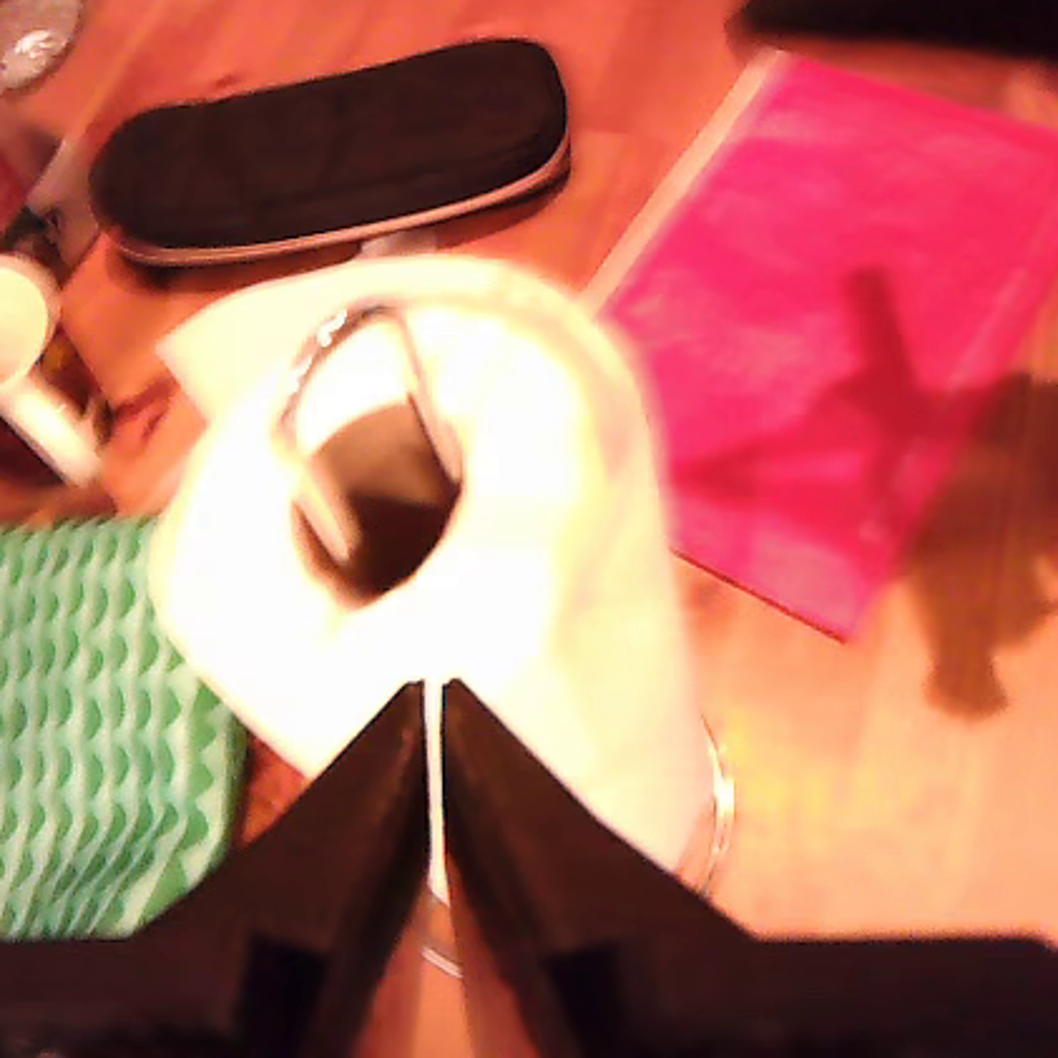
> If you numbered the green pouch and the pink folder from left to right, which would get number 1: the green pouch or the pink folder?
the green pouch
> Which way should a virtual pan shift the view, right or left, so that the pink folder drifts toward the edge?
left
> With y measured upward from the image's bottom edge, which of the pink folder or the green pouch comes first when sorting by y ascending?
the green pouch
